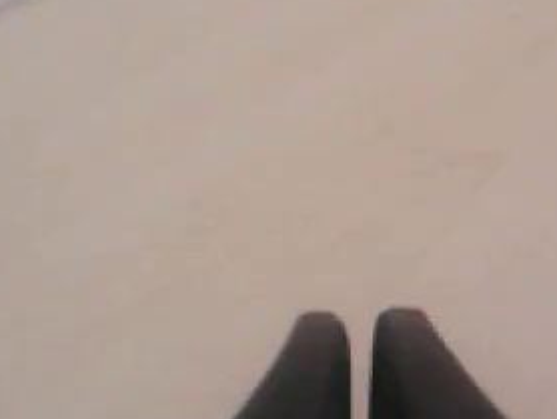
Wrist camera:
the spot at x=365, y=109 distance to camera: 22.2 centimetres
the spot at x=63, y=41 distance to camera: 24.3 centimetres
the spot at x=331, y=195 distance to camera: 21.2 centimetres
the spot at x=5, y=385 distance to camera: 20.1 centimetres
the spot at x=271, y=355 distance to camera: 19.6 centimetres
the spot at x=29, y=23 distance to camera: 24.8 centimetres
